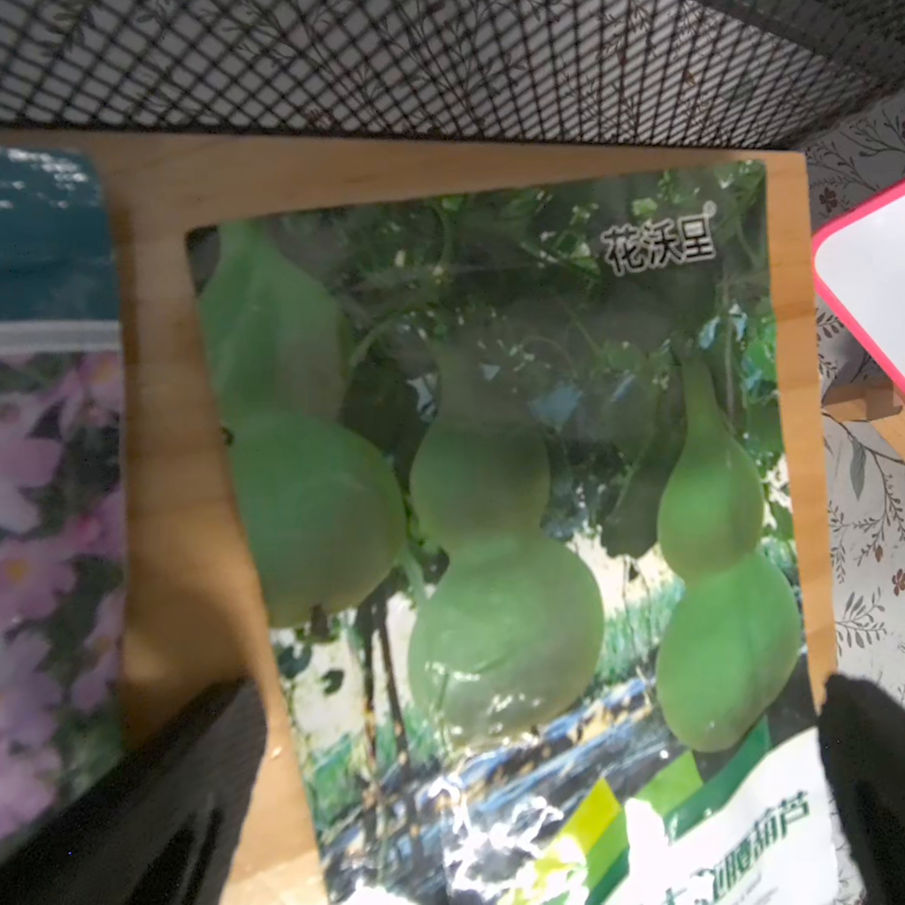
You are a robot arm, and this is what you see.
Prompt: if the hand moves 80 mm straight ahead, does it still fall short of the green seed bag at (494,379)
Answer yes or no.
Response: no

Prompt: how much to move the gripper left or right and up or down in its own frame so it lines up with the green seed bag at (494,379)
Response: 7 mm to the left, 36 mm up

